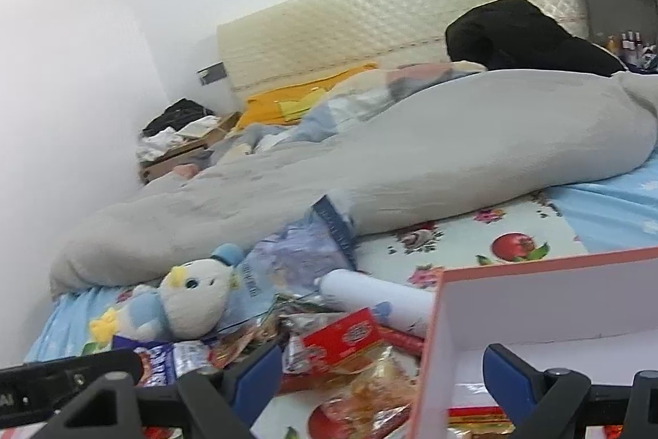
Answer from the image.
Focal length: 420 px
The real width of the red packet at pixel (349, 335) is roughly 4.4 centimeters.
